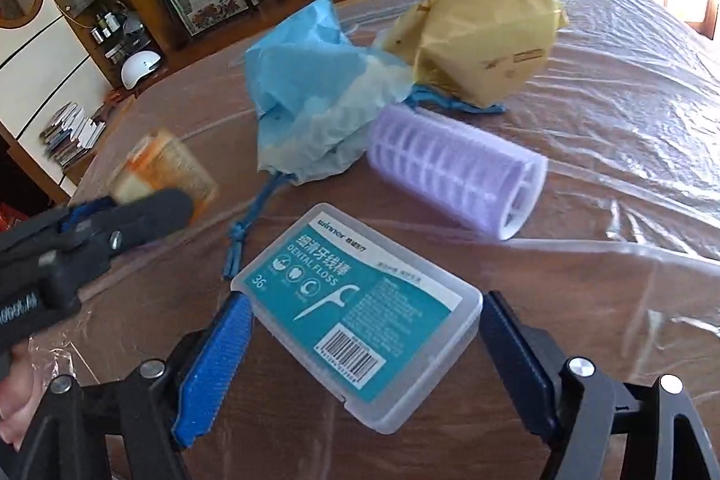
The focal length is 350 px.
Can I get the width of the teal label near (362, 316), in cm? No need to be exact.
approx. 4 cm

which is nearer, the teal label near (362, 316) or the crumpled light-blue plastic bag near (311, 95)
the teal label

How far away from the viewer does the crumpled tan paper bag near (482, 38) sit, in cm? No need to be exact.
approx. 14 cm

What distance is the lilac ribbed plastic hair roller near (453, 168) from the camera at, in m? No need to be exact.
approx. 0.13 m

